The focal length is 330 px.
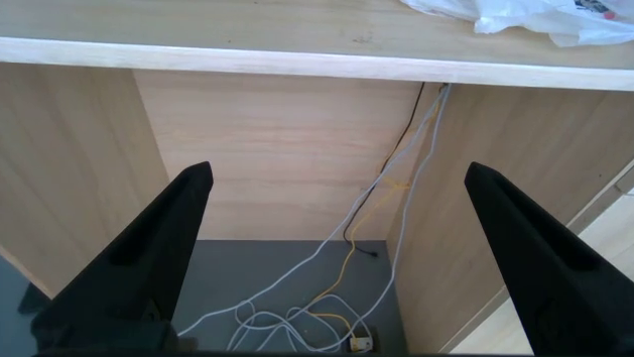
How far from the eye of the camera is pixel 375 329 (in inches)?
40.75

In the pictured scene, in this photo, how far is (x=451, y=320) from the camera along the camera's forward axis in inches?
30.32

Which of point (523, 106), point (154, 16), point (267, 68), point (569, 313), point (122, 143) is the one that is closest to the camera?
point (569, 313)

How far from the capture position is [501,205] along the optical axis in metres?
0.106

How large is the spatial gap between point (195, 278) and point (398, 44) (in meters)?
1.055

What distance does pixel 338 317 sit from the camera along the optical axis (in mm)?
1047

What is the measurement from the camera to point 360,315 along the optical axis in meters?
1.054

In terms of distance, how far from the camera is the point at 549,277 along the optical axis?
84mm

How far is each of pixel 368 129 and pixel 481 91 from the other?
0.297 metres

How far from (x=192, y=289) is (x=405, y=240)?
0.714 meters

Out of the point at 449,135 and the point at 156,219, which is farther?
the point at 449,135

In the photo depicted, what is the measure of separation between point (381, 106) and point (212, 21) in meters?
0.605

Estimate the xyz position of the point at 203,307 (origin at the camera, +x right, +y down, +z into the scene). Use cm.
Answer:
(-36.5, 41.3, 104.3)

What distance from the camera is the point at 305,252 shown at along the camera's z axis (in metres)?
1.181

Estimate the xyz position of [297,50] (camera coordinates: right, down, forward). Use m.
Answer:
(-0.015, -0.100, 0.261)

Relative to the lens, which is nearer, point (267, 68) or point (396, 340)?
point (267, 68)

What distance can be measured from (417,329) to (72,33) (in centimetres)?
101.1

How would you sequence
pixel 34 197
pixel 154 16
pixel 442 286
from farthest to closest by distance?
pixel 442 286 → pixel 34 197 → pixel 154 16

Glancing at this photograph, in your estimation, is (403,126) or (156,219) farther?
(403,126)

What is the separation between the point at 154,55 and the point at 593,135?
1.703 feet

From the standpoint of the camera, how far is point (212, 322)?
40.09 inches

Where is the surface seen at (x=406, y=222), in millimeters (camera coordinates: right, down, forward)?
(280, 140, 1029)

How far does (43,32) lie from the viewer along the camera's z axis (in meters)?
0.258
